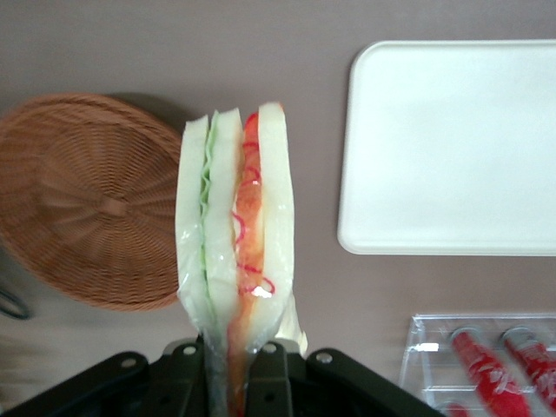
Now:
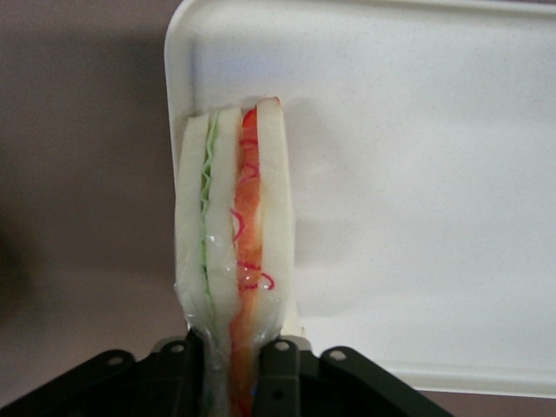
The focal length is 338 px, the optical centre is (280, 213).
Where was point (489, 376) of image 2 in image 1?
[511, 248]
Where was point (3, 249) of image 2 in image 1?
hidden
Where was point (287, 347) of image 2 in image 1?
on the gripper
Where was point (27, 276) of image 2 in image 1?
hidden
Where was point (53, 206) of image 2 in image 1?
hidden
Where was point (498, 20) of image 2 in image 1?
[498, 47]
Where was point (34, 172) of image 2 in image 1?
hidden
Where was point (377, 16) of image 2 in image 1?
[443, 50]
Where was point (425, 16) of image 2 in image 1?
[464, 48]
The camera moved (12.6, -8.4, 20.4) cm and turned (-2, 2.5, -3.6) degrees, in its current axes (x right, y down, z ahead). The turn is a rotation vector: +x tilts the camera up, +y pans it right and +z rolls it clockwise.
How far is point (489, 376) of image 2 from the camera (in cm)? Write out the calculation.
Same point in image 1: (511, 248)
Lens distortion: small
With the camera's turn undone = (511, 248) rotated by (2, -2.5, 3.6) degrees = (487, 249)
Shift in y = 249 − 376 = -127 px
Pixels from centre = 249 − 213 = 36 px
Depth = (focal length × move down − pixels from centre × move ahead) / shift = (338 × (-8.4) − 36 × 20.4) / (-127) = (-2839.2 − 734.4) / (-127) = -3573.6 / (-127) = 28.1 cm
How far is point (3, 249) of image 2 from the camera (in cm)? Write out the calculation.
Same point in image 1: hidden, so can't triangulate
Estimated depth ≈ 23.3 cm
